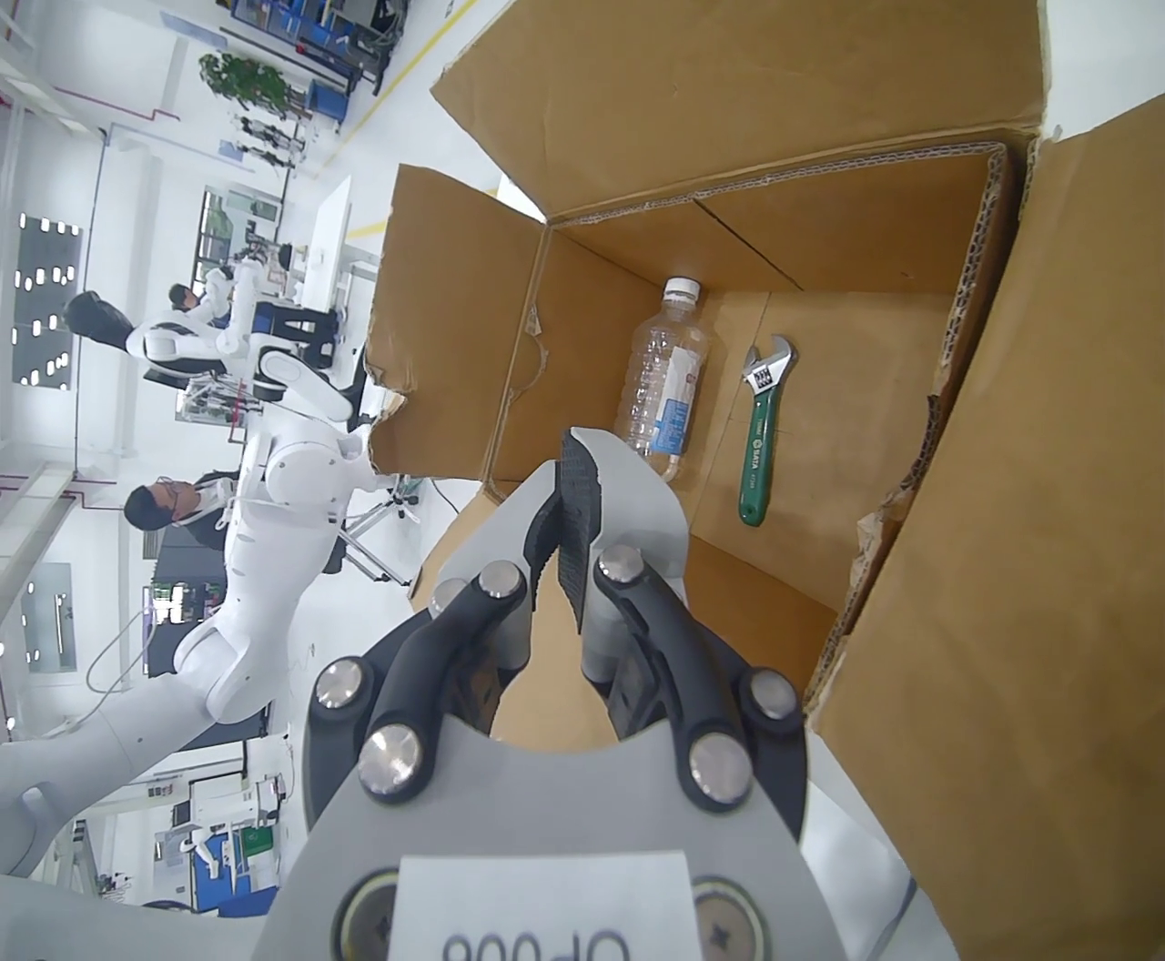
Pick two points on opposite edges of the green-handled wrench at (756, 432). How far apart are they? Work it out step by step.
Actual span ~ 15.5 cm
Endpoints: (741, 519), (775, 336)
Span in pixels = sqrt((775 - 741)**2 + (519 - 336)**2) = 186 px
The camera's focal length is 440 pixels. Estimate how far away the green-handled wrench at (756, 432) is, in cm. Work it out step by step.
Depth = focal length * actual span / span in pixels = 440 * 15.5 / 186 = 36.7 cm
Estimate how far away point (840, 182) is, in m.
0.194
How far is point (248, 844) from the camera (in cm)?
431.0
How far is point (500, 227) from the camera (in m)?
0.344
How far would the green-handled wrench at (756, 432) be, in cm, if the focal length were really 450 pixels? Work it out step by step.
Depth = focal length * actual span / span in pixels = 450 * 15.5 / 186 = 37.5 cm
